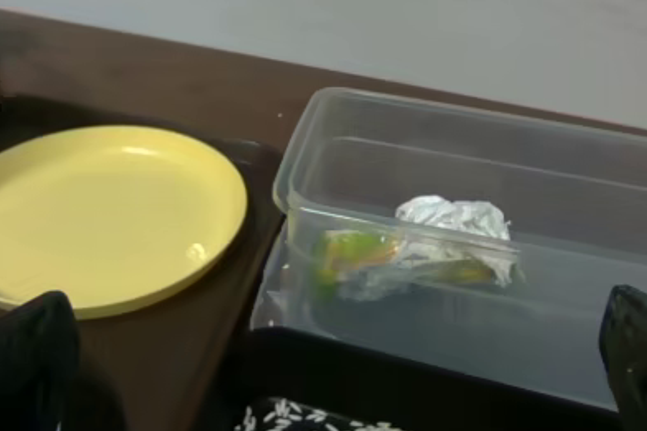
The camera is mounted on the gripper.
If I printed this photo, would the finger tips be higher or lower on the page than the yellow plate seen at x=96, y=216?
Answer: Lower.
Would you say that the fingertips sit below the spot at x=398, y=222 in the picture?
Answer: Yes.
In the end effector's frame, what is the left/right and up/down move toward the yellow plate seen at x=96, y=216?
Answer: 15.8 cm to the left; 12.3 cm down.
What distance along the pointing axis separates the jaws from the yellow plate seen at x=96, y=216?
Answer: Approximately 23.3 cm.
